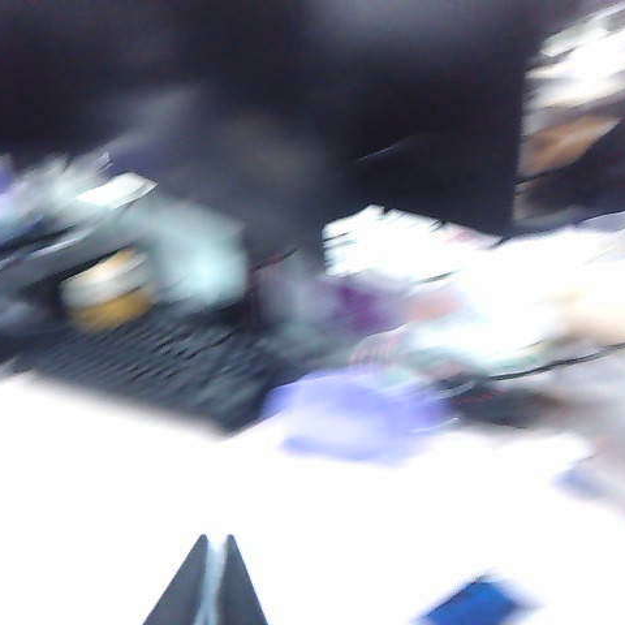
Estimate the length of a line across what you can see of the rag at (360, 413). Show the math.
Physical span ≈ 22.5 cm
Edge pixels: (266, 407), (451, 419)
Span in the image = √((451 - 266)² + (419 - 407)²) = 185 px
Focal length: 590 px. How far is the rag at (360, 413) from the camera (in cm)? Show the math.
Distance = focal length · physical span / span in the image = 590 · 22.5 / 185 = 71.8 cm
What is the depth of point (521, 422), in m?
0.664
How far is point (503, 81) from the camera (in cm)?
63.5
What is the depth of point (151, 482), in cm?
66.0
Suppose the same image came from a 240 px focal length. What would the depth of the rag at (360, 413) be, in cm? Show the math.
Distance = focal length · physical span / span in the image = 240 · 22.5 / 185 = 29.2 cm
